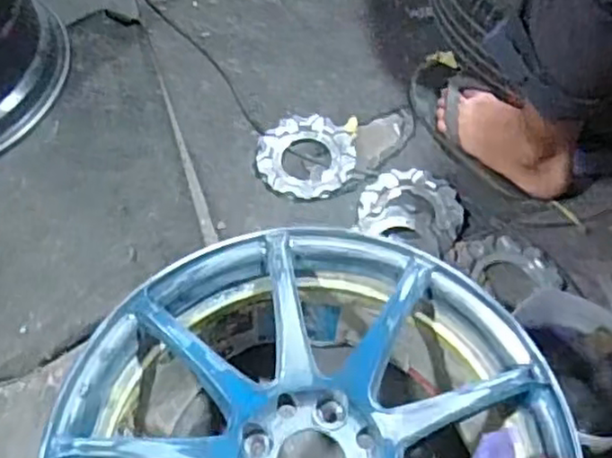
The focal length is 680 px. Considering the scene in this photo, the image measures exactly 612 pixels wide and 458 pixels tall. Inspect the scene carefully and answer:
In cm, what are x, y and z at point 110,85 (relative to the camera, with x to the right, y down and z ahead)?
(-29.6, -21.6, 103.4)

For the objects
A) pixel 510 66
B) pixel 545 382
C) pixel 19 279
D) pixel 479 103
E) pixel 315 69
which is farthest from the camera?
pixel 315 69

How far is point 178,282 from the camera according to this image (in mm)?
652

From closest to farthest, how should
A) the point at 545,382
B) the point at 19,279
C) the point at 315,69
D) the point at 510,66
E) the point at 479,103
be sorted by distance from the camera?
the point at 545,382 → the point at 510,66 → the point at 19,279 → the point at 479,103 → the point at 315,69

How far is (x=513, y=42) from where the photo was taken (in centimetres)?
72.8

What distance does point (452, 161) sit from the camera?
0.953 meters

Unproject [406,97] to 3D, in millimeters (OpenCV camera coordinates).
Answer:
(151, -197, 1023)

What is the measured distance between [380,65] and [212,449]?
2.273 ft

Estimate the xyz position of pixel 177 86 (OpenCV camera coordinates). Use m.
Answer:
(-0.196, -0.217, 1.042)

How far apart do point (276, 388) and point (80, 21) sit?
0.783 meters

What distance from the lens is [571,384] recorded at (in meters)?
0.756

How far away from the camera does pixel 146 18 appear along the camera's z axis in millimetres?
1132

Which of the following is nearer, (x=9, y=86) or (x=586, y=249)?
(x=586, y=249)

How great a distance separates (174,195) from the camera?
3.067 feet

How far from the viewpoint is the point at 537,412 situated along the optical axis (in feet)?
1.939

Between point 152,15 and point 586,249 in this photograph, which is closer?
point 586,249

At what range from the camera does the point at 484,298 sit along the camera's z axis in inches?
24.80

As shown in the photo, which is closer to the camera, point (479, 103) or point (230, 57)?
point (479, 103)

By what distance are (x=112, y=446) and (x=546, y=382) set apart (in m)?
0.369

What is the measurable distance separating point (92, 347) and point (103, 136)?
1.505ft

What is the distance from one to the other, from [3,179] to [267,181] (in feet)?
1.230

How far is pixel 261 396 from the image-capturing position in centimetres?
60.0

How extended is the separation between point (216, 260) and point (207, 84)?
1.514 feet
